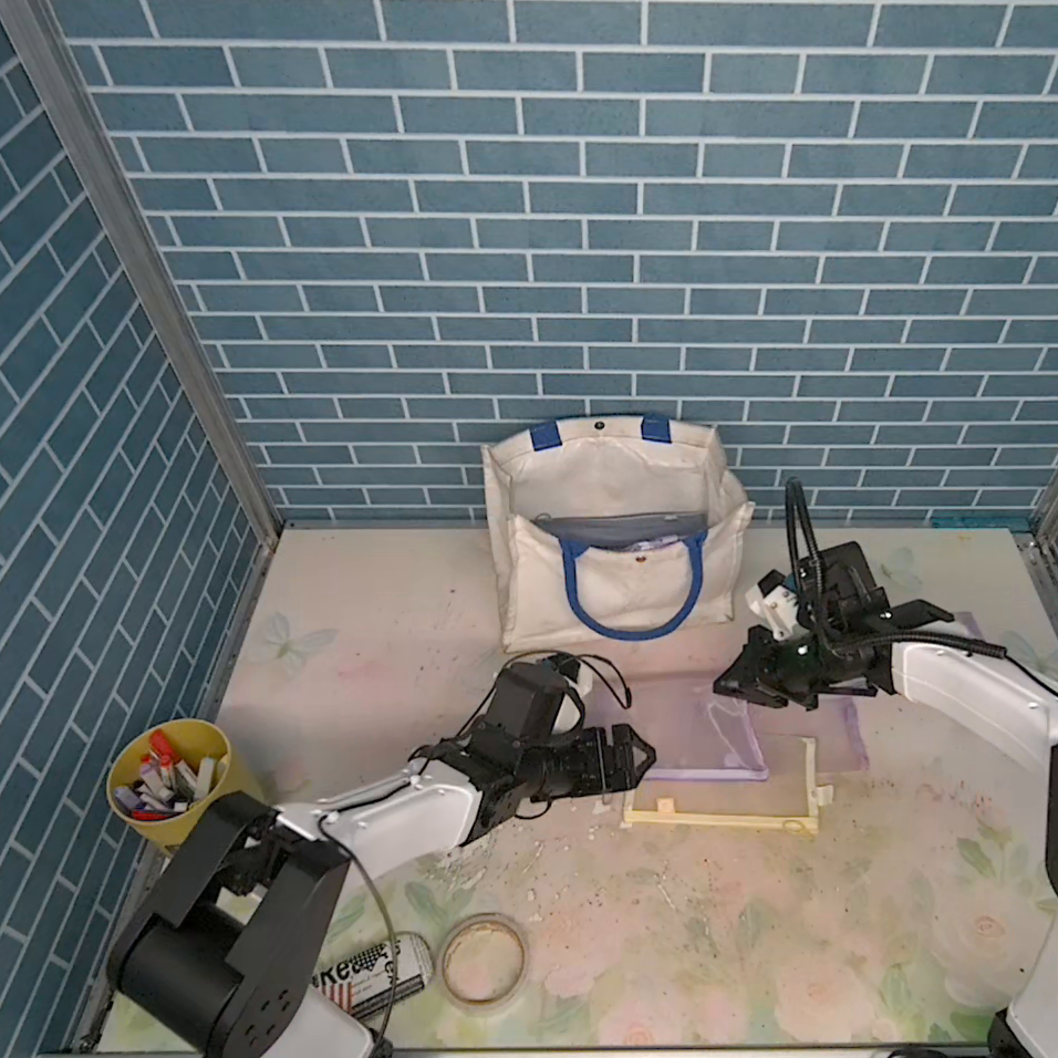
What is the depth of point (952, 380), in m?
1.079
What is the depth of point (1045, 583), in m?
1.208
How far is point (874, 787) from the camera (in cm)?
96.3
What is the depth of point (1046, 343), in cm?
104.0
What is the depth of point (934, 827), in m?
0.939
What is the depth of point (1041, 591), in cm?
119.4
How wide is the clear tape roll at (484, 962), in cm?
9.1
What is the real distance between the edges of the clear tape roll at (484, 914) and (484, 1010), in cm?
9.0
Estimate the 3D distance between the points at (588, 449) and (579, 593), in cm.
21.7
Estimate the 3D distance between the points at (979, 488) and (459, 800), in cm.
95.3
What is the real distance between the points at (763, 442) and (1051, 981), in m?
0.755
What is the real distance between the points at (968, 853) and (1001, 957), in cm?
11.2
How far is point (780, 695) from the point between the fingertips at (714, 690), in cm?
10.0
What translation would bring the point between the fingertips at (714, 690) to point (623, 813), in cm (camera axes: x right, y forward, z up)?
-10.2, 2.5, -14.5
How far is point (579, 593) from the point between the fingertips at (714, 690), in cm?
19.5
